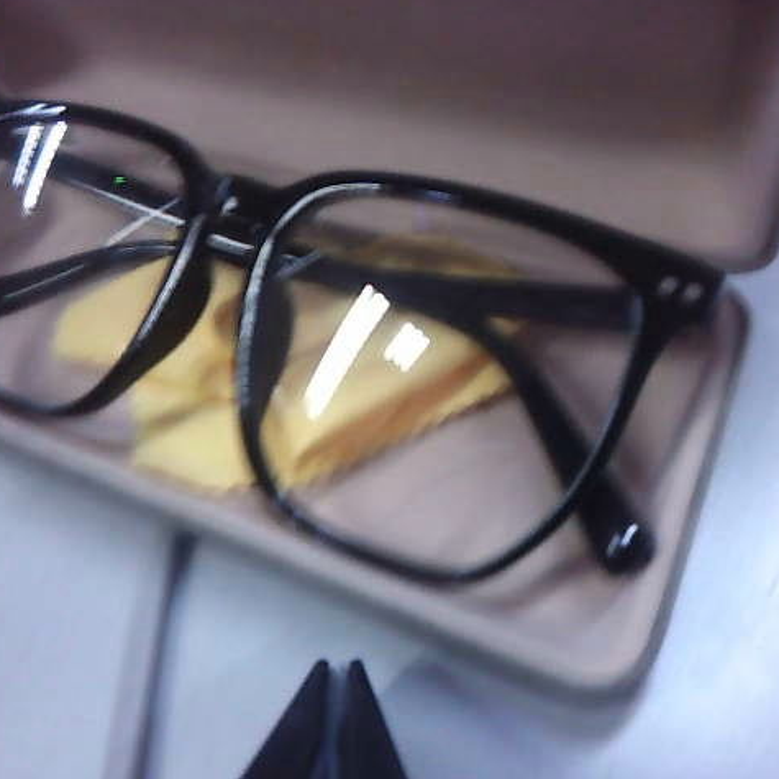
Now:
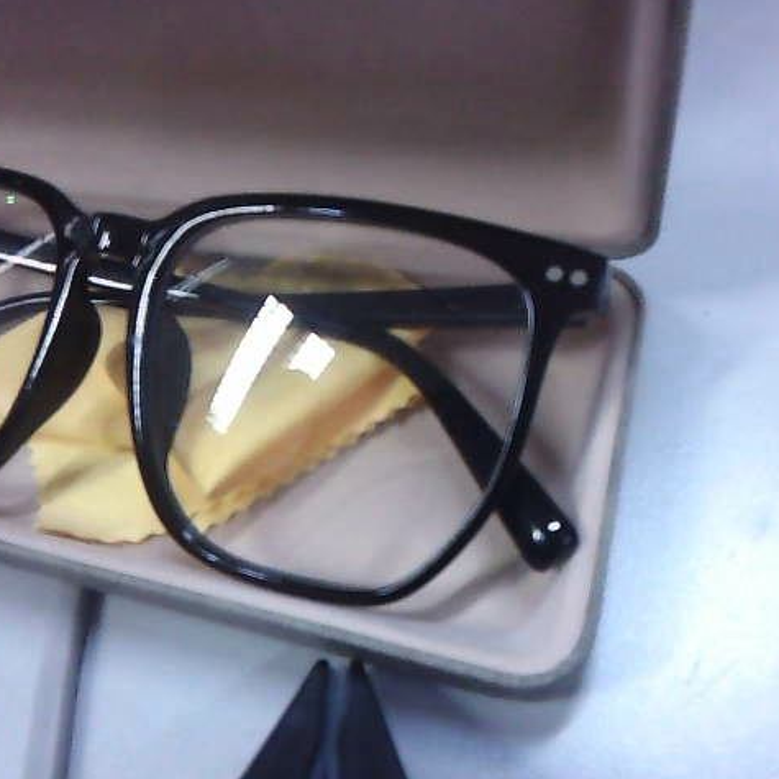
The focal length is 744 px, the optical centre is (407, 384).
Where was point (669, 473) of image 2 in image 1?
[755, 486]
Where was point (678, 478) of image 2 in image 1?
[763, 492]
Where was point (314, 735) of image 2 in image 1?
on the gripper
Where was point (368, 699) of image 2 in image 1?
on the gripper
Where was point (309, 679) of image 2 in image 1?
on the gripper
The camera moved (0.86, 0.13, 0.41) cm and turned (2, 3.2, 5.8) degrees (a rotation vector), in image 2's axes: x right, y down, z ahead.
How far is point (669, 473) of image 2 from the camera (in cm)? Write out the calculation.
Same point in image 1: (755, 486)
Lens distortion: small
With the camera's turn undone = (755, 486) rotated by (-2, -3.2, -5.8) degrees = (717, 477)
Disparity in x = 717 - 669 = 48 px
Pixels from centre = 717 - 407 = 310 px
Depth = (focal length * move right - pixels from centre * move ahead) / disparity = (744 * 0.86 - 310 * 0.41) / 48 = (639.84 - 127.1) / 48 = 512.74 / 48 = 10.7 cm
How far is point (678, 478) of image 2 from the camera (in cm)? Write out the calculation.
Same point in image 1: (763, 492)
Lens distortion: small
With the camera's turn undone = (763, 492) rotated by (-2, -3.2, -5.8) degrees = (725, 482)
Disparity in x = 725 - 678 = 47 px
Pixels from centre = 725 - 407 = 318 px
Depth = (focal length * move right - pixels from centre * move ahead) / disparity = (744 * 0.86 - 318 * 0.41) / 47 = (639.84 - 130.38) / 47 = 509.46 / 47 = 10.8 cm
